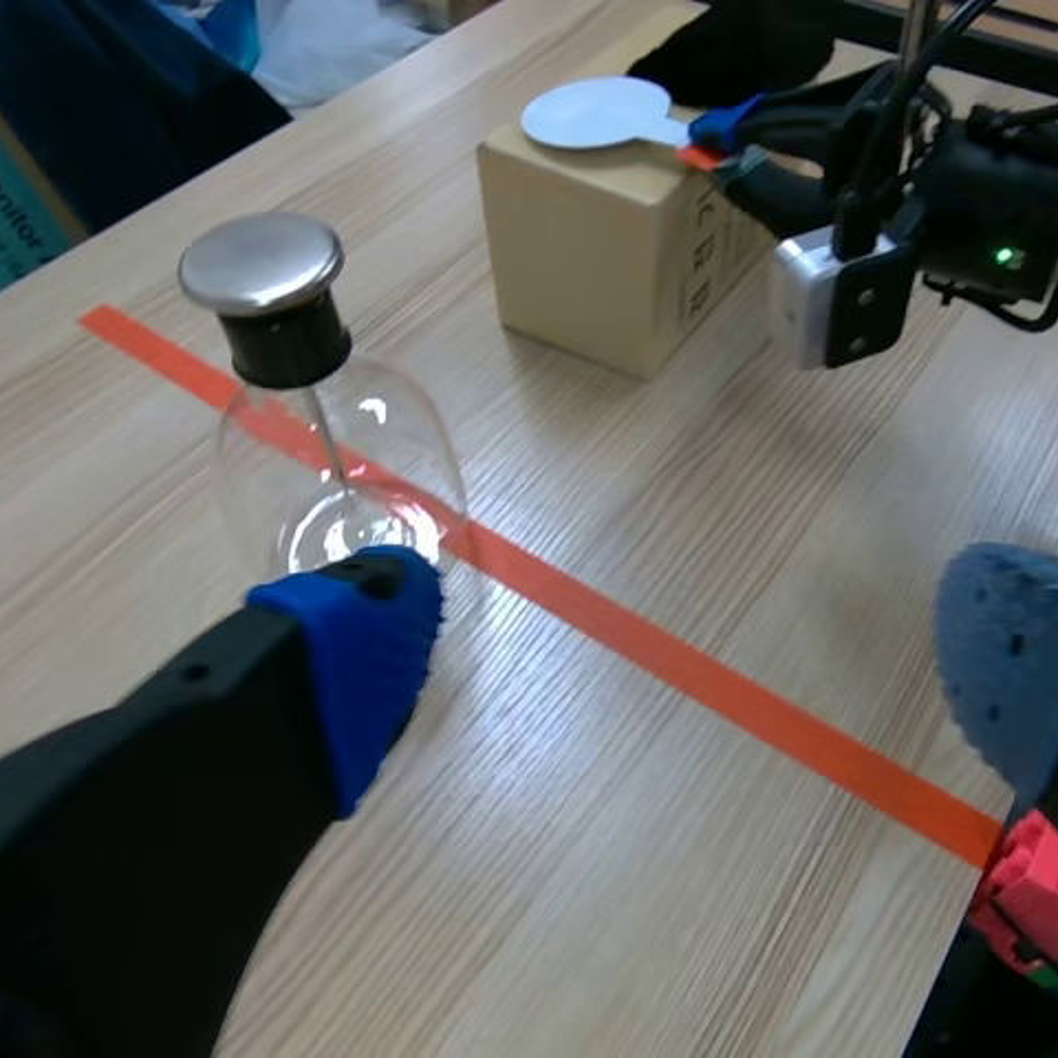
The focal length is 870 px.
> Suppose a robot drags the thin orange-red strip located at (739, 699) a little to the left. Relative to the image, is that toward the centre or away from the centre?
Toward the centre.
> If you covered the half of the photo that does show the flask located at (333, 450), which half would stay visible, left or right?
Right.
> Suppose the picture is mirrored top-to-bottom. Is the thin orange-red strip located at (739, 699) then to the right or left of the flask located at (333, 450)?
Right.
